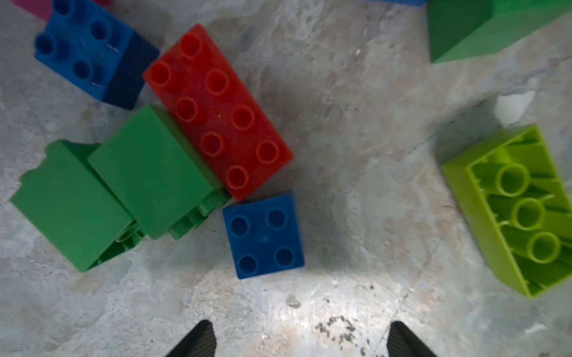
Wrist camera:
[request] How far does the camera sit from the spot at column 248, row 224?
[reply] around 0.101 metres
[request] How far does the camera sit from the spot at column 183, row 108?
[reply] around 0.102 metres
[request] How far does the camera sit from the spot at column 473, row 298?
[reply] around 0.118 metres
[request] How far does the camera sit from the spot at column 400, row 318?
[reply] around 0.122 metres
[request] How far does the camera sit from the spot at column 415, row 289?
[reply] around 0.120 metres
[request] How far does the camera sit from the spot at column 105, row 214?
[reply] around 0.097 metres
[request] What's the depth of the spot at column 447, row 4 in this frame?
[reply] around 0.097 metres
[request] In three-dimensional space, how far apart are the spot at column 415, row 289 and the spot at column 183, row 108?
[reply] around 0.140 metres
